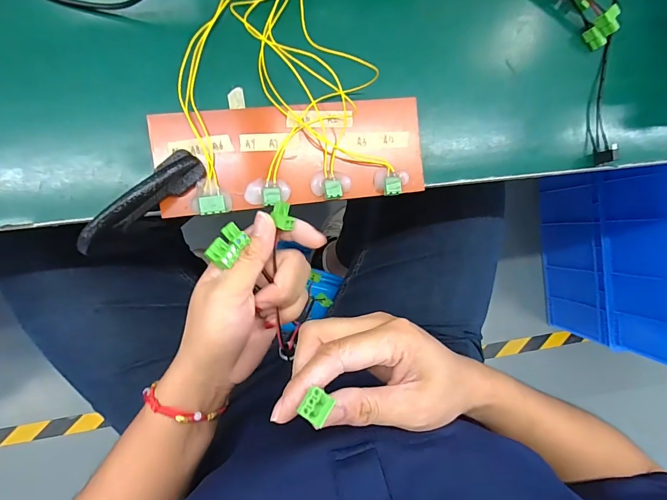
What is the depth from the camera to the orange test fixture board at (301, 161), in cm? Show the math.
Opposite edges: (152, 163), (419, 138)
Real size parallel to the image plane ≈ 19.9 cm
Size in the image = √((419 - 152)² + (163 - 138)²) = 268 px
Focal length ≈ 380 px
Distance = focal length × real size / size in the image = 380 × 19.9 / 268 = 28.2 cm
